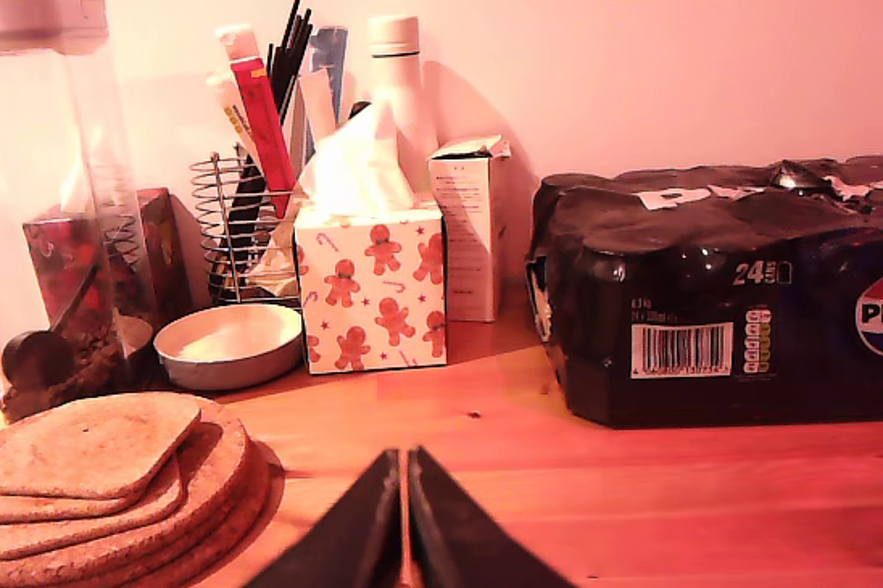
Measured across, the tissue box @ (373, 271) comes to 4.4 inches.
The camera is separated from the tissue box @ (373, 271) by 21.9 inches.
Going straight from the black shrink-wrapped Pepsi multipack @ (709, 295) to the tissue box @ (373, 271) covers 9.3 inches.
